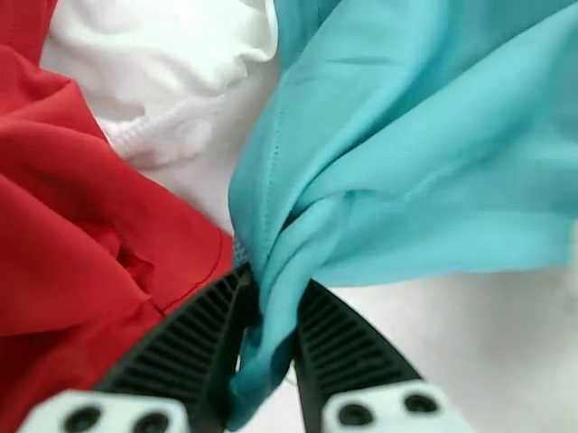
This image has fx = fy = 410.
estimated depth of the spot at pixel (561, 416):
21 centimeters.
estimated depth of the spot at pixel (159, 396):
8 centimeters.
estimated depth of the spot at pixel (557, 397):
21 centimeters.
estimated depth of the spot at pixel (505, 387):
21 centimeters.
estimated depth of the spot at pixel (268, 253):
12 centimeters.
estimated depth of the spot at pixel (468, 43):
16 centimeters.
